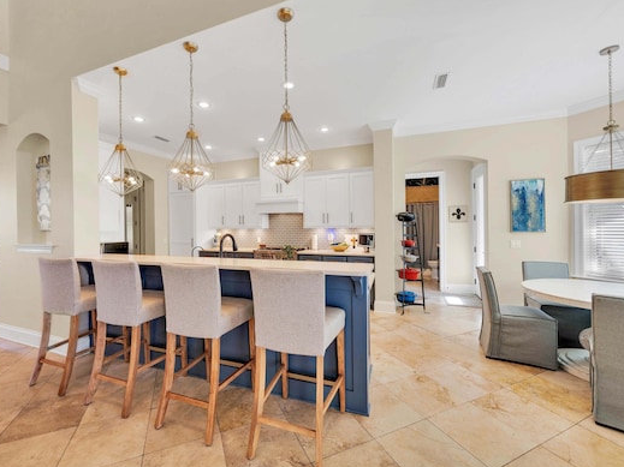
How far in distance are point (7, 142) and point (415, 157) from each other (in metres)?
5.49

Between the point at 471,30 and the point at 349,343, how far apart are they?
2720 mm

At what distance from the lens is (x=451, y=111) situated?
411 centimetres

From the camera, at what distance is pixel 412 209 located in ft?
28.9

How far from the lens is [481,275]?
2.98 meters

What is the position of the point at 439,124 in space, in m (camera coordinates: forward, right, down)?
(4.59, 1.97, -1.71)

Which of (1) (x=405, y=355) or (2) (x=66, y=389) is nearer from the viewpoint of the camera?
(2) (x=66, y=389)

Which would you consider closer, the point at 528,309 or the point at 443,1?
the point at 443,1

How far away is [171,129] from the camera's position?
15.0 feet

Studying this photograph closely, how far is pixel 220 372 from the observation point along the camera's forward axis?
8.08 ft

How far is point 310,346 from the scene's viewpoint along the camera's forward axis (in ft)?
5.48

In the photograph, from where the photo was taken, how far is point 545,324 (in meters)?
2.79

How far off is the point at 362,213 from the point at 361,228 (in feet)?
1.57

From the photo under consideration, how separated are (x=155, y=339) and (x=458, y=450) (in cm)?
251

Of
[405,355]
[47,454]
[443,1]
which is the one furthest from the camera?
[405,355]

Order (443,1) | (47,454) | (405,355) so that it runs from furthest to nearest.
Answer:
(405,355) > (443,1) > (47,454)

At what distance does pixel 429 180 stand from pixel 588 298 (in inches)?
235

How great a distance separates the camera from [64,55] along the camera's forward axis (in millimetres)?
2929

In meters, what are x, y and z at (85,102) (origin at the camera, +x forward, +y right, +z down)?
(3.00, -2.45, -1.42)

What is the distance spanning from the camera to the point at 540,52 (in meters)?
2.79

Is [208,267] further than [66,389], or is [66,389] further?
[66,389]

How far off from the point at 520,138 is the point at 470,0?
9.40 ft

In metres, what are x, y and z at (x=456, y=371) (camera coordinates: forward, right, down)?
(2.75, 1.30, 1.26)
